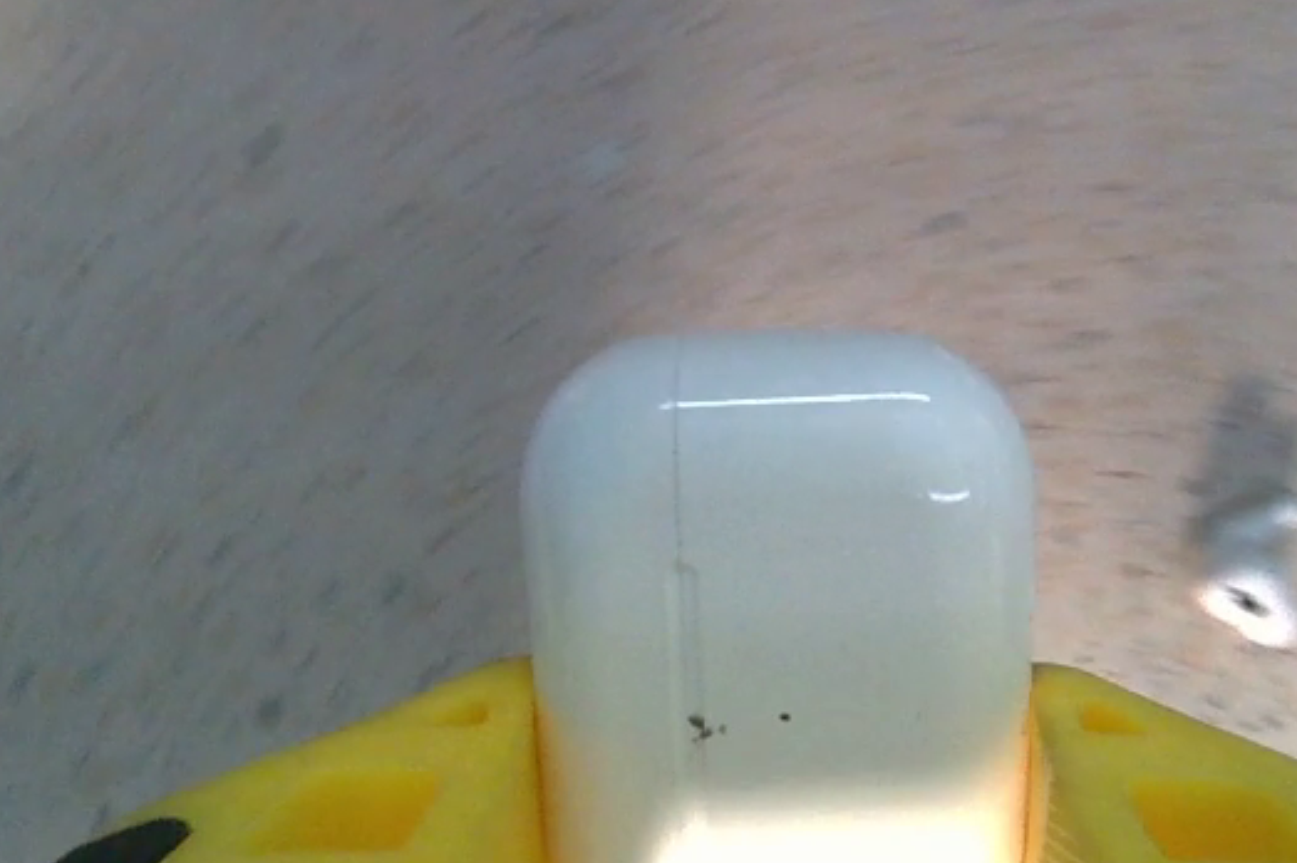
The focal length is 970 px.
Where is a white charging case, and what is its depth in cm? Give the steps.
Location: (779, 524)
Opposite edges: (534, 650), (1027, 650)
Size in the image = 1027 - 534 = 493 px
True size ≈ 4.1 cm
Depth = focal length × true size / size in the image = 970 × 4.1 / 493 = 8.1 cm
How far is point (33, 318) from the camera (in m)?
0.171
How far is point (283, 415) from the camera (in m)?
0.173
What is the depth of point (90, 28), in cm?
18.7
